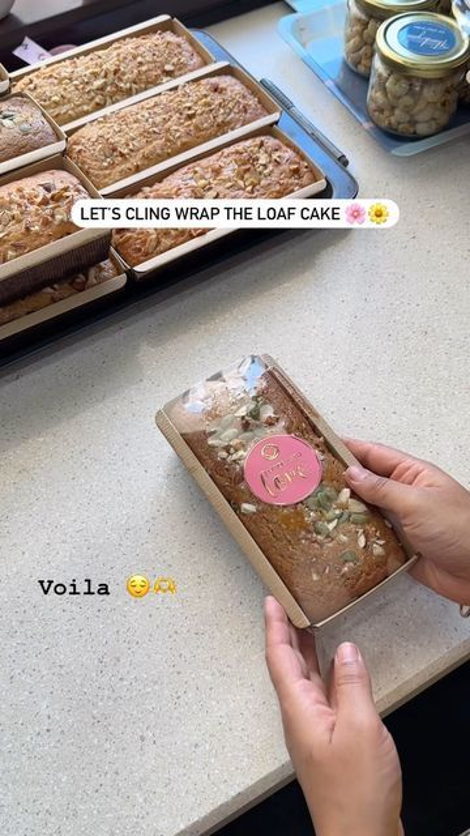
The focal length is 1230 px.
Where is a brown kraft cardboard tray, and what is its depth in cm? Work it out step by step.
Location: (236, 521)
Opposite edges: (179, 396), (341, 613)
Size in the image = sqrt((341 - 179)^2 + (613 - 396)^2) = 271 px
Physical size: about 15.5 cm
Distance from the camera = focal length * physical size / size in the image = 1230 * 15.5 / 271 = 70.4 cm
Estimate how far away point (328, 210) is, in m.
0.867
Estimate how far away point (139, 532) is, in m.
0.741
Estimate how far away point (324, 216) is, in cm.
86.7
